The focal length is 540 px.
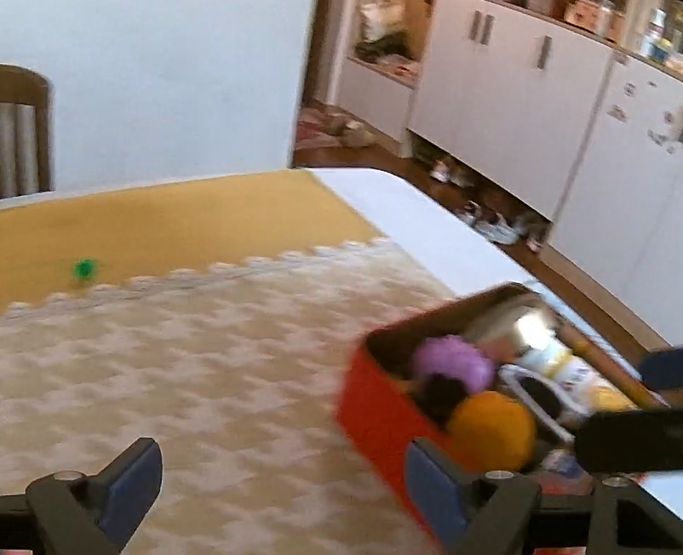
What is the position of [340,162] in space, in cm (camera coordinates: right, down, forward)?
(0.0, -57.9, 267.8)

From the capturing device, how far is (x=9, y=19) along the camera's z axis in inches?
33.47

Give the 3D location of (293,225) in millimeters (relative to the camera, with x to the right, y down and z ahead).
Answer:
(-48, -52, 540)

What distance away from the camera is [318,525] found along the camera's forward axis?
0.916 feet

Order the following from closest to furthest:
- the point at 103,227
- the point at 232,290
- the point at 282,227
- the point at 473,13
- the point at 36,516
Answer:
the point at 36,516 < the point at 232,290 < the point at 103,227 < the point at 282,227 < the point at 473,13

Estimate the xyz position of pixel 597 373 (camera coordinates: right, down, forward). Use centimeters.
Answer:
(18.9, 6.6, 35.8)

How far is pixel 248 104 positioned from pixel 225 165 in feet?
0.57

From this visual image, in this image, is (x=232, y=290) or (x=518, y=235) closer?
(x=232, y=290)

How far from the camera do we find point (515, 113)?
7.141 feet

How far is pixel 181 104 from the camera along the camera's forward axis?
3.959 ft

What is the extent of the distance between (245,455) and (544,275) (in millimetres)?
2015

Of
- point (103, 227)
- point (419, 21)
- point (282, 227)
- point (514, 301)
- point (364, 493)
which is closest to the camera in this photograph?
point (364, 493)

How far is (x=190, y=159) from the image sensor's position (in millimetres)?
1307

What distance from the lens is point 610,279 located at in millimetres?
1949

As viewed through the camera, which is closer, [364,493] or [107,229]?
[364,493]

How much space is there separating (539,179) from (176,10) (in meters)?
1.63

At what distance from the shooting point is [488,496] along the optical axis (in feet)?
0.34

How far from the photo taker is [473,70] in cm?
229.7

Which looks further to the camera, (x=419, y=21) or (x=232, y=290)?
(x=419, y=21)

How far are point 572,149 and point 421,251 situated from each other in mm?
1735

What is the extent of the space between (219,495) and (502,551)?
24.3 cm

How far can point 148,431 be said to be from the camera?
0.999 ft

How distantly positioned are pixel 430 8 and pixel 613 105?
135.2 centimetres
